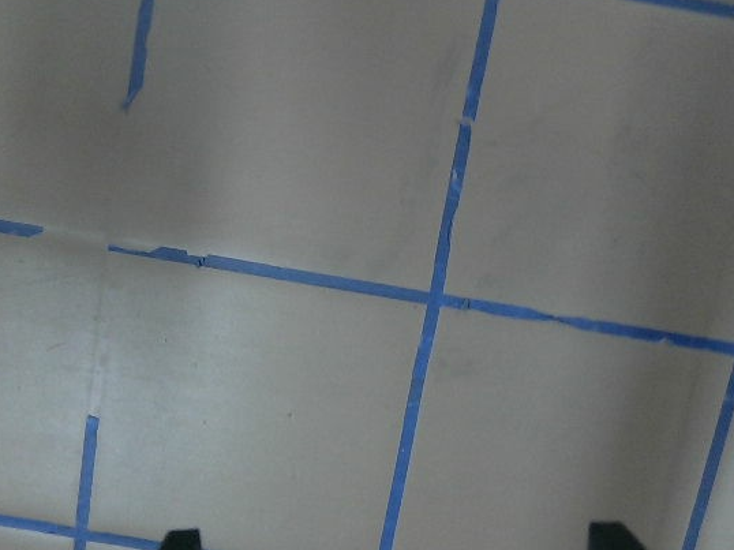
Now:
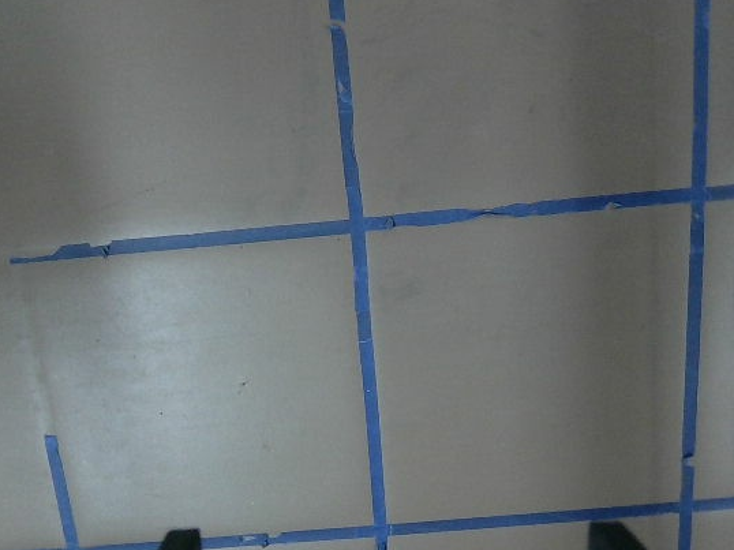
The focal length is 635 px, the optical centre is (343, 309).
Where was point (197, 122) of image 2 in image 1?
[318, 170]
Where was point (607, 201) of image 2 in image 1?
[662, 336]
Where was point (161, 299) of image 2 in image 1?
[237, 318]
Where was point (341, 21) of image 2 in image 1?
[471, 119]
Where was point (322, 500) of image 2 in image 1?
[331, 542]
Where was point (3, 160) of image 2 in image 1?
[132, 156]
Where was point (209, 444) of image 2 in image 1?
[241, 463]
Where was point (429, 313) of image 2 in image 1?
[477, 394]
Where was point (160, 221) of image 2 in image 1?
[258, 248]
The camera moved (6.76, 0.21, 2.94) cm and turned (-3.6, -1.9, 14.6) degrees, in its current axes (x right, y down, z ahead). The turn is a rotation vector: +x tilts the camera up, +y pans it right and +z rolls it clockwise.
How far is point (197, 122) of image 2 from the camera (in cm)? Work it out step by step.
Match in image 1: (318, 170)
Lens distortion: small
With the camera's turn undone = (318, 170) rotated by (3.6, 1.9, -14.6) degrees = (299, 137)
Disparity in x = 299 - 197 = 102 px
Pixels from centre = 299 - 343 = -44 px
Depth = (focal length * move right - pixels from centre * move ahead) / disparity = (635 * 6.76 - (-44) * 2.94) / 102 = (4292.6 - (-129.36)) / 102 = 4421.96 / 102 = 43.4 cm
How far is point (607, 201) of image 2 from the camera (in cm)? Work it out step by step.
Match in image 1: (662, 336)
Lens distortion: small
With the camera's turn undone = (662, 336) rotated by (3.6, 1.9, -14.6) degrees = (681, 211)
Disparity in x = 681 - 607 = 74 px
Pixels from centre = 681 - 343 = 338 px
Depth = (focal length * move right - pixels from centre * move ahead) / disparity = (635 * 6.76 - 338 * 2.94) / 74 = (4292.6 - 993.72) / 74 = 3298.88 / 74 = 44.6 cm
